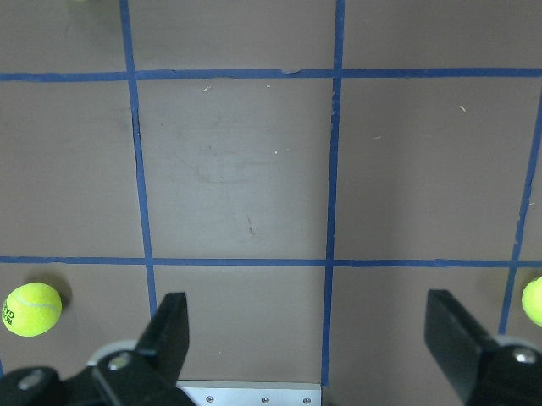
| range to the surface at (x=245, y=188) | 0.495 m. |
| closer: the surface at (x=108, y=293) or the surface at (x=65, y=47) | The surface at (x=65, y=47). |
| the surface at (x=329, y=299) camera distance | 0.535 m. |
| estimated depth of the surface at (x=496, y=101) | 0.457 m. |
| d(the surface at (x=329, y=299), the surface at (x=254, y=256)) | 0.117 m. |
